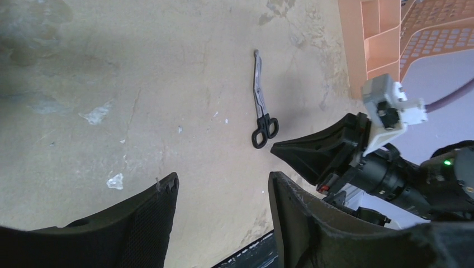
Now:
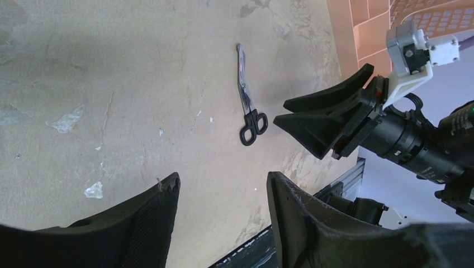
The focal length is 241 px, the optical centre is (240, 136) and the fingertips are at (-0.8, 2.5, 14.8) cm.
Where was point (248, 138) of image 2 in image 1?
[259, 141]
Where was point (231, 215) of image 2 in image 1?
[238, 215]
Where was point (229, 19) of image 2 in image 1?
[249, 26]
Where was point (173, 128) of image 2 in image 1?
[191, 126]
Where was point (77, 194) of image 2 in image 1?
[100, 184]
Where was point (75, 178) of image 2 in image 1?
[99, 169]
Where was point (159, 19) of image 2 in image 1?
[186, 22]
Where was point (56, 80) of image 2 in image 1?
[92, 74]
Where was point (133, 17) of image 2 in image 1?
[164, 19]
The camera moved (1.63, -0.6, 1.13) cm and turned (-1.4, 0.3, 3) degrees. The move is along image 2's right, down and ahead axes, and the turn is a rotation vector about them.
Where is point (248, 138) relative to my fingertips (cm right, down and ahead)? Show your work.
Match in image 1: (259, 141)
Lens distortion: small
Corrected for the turn = (259, 141) rotated by (1.4, -0.3, -3) degrees = (258, 134)
Disparity in x = 258 - 248 = 10 px
Pixels from centre = 258 - 240 = 18 px
Depth = (focal length * move right - pixels from centre * move ahead) / disparity = (241 * 1.63 - 18 * 1.13) / 10 = (392.83 - 20.34) / 10 = 372.49 / 10 = 37.2 cm
Right of the camera = (x - centre x) * depth / focal length = (248 - 240) * 37.2 / 241 = 1.2 cm
Down from the camera = (y - centre y) * depth / focal length = (138 - 136) * 37.2 / 241 = 0.3 cm
Offset = (right, down, depth) - fingertips = (1.2, 0.3, 37.2) - (-0.8, 2.5, 14.8) = (2.0, -2.2, 22.4) cm
If I closed now, would that point be between the fingertips? no
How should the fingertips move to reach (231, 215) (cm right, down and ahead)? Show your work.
Match in image 1: (238, 215)
Lens distortion: small
Corrected for the turn = (238, 215) rotated by (1.4, -0.3, -3) degrees = (241, 209)
Disparity in x = 241 - 231 = 10 px
Pixels from centre = 241 - 240 = 1 px
Depth = (focal length * move right - pixels from centre * move ahead) / disparity = (241 * 1.63 - 1 * 1.13) / 10 = (392.83 - 1.13) / 10 = 391.7 / 10 = 39.2 cm
Right of the camera = (x - centre x) * depth / focal length = (231 - 240) * 39.2 / 241 = -1.5 cm
Down from the camera = (y - centre y) * depth / focal length = (215 - 136) * 39.2 / 241 = 12.8 cm
Offset = (right, down, depth) - fingertips = (-1.5, 12.8, 39.2) - (-0.8, 2.5, 14.8) = (-0.7, 10.3, 24.4) cm
If I closed now, would that point be between the fingertips? no
